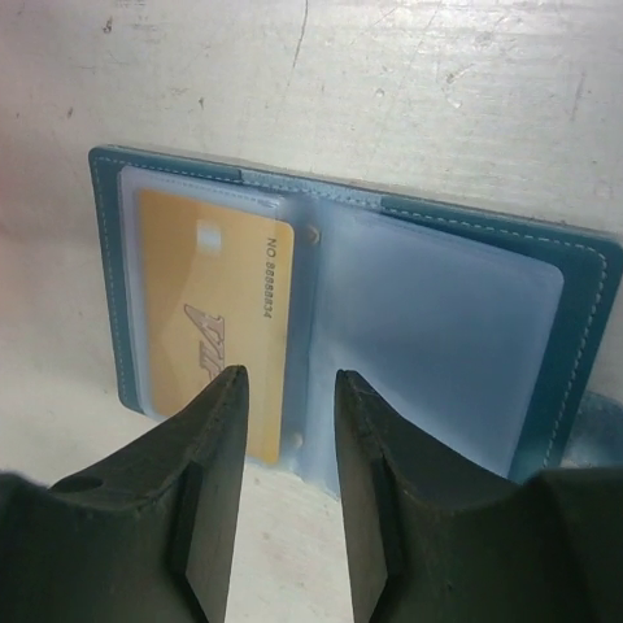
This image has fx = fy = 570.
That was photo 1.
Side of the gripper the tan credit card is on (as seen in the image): left
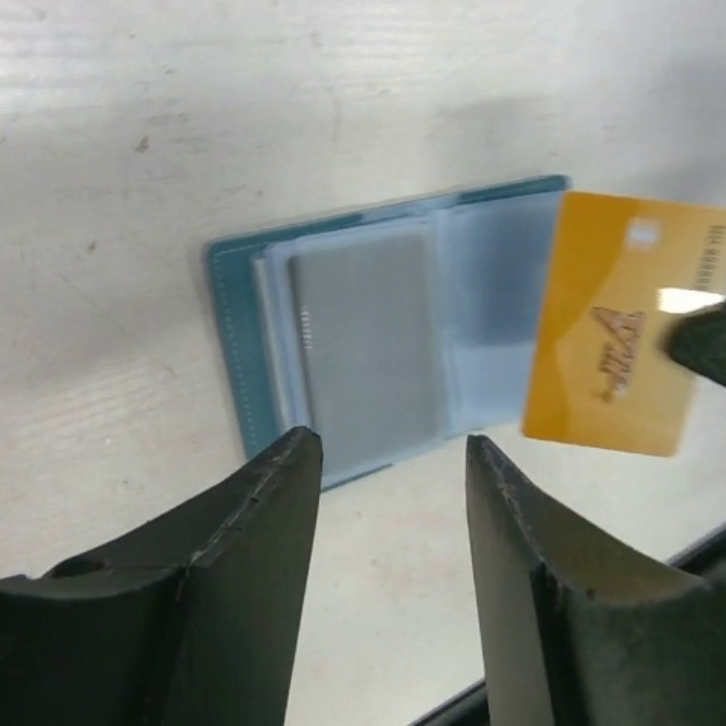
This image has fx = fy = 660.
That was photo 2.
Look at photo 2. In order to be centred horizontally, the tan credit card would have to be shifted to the left.
